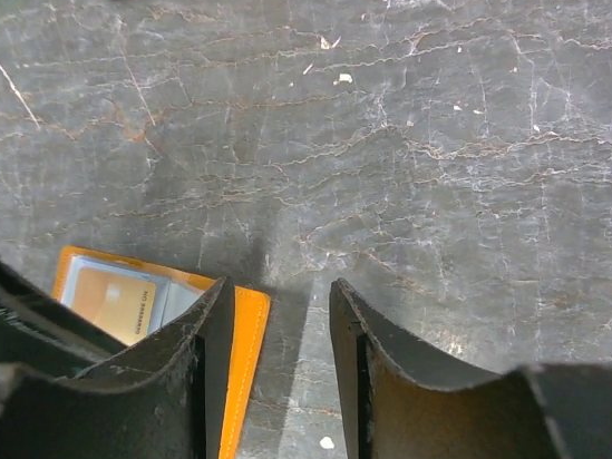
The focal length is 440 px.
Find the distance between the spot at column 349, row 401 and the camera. 10.4 centimeters
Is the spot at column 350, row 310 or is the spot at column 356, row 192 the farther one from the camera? the spot at column 356, row 192
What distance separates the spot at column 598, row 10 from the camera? 23.2 centimeters
